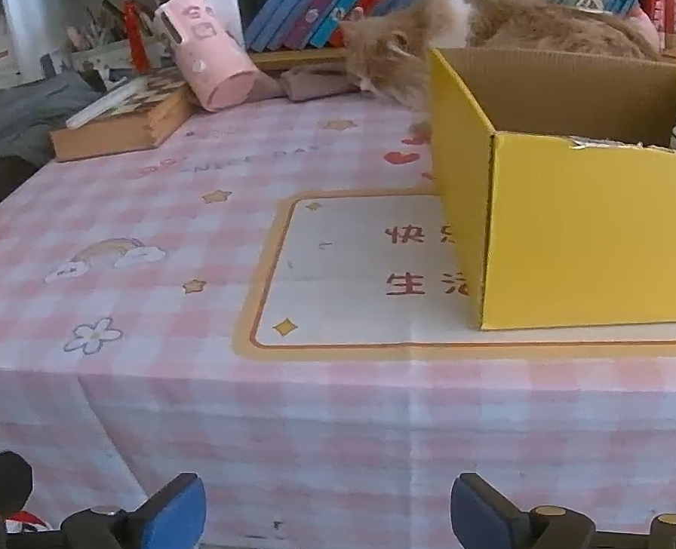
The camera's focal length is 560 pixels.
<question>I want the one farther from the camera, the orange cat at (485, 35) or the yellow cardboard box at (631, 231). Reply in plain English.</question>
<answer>The orange cat, I'd say.</answer>
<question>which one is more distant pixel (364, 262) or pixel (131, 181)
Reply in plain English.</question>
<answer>Looks like pixel (131, 181).</answer>
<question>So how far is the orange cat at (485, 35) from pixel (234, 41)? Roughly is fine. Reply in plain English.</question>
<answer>Estimated: 32cm.</answer>
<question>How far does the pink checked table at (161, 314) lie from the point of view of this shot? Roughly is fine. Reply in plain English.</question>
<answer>About 36cm.</answer>
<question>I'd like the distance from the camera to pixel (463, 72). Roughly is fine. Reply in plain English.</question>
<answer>Around 44cm.</answer>
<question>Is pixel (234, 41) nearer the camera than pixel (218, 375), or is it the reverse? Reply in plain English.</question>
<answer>That's pixel (218, 375).</answer>
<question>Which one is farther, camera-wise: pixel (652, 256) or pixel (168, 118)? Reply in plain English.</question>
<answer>Pixel (168, 118) is farther.</answer>
